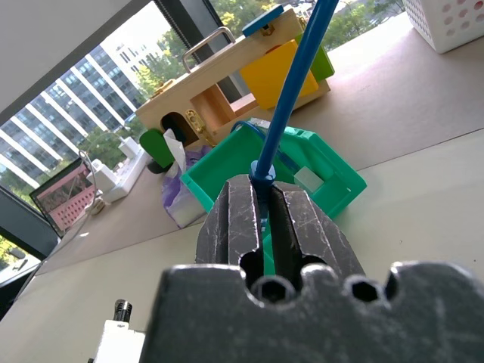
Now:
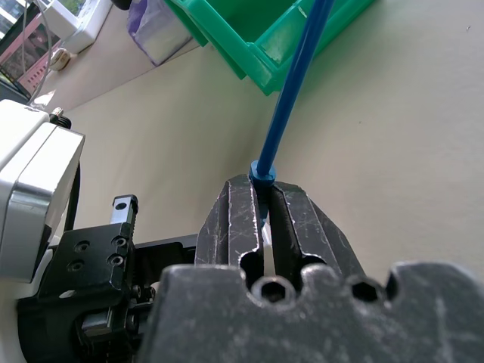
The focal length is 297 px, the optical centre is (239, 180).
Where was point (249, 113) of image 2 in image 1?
hidden
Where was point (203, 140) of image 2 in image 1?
hidden
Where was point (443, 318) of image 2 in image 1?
on the gripper
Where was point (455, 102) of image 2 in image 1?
hidden
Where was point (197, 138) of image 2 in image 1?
hidden
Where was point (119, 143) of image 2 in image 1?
[144, 294]
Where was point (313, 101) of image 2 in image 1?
hidden
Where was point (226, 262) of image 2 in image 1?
on the gripper
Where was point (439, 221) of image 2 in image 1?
out of view
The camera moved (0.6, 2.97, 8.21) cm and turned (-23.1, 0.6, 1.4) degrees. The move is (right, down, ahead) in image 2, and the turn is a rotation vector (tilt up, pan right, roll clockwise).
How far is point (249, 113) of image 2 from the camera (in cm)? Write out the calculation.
In image 1: hidden, so can't triangulate
Estimated depth ≈ 21.7 cm
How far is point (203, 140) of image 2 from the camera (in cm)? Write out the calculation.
In image 1: hidden, so can't triangulate
Estimated depth ≈ 23.5 cm
